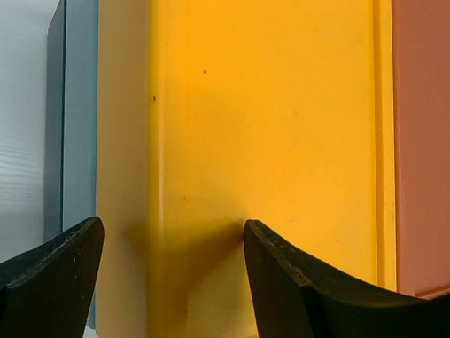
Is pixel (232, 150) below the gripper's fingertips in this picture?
No.
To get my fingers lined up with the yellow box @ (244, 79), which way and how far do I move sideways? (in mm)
Just about 31 millimeters right.
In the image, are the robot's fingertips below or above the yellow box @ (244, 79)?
In the image, the robot's fingertips are below the yellow box @ (244, 79).
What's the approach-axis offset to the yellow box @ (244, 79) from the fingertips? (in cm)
5.0 centimeters ahead.
